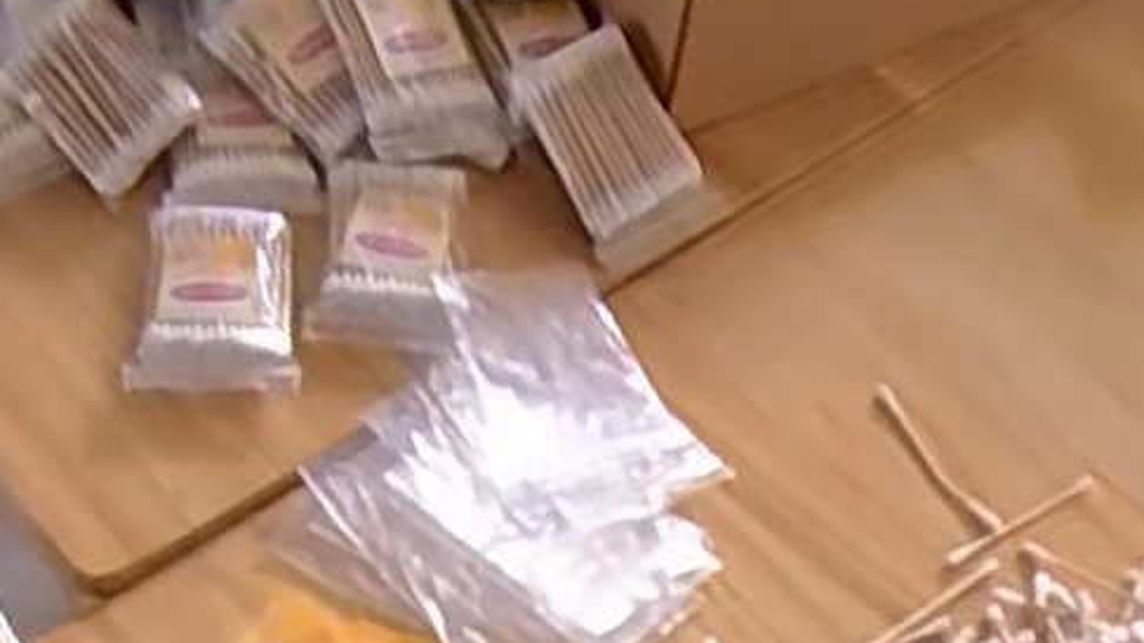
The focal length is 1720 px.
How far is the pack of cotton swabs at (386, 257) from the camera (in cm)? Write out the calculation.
Edges: (402, 166), (374, 345)
True span: about 7.1 cm
Apparent span = sqrt((402 - 374)^2 + (345 - 166)^2) = 181 px
Distance = focal length * true span / apparent span = 1720 * 7.1 / 181 = 67.5 cm
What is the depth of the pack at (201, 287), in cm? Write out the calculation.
Edges: (210, 206), (210, 393)
True span: about 7.2 cm
Apparent span = 393 - 206 = 187 px
Distance = focal length * true span / apparent span = 1720 * 7.2 / 187 = 66.2 cm
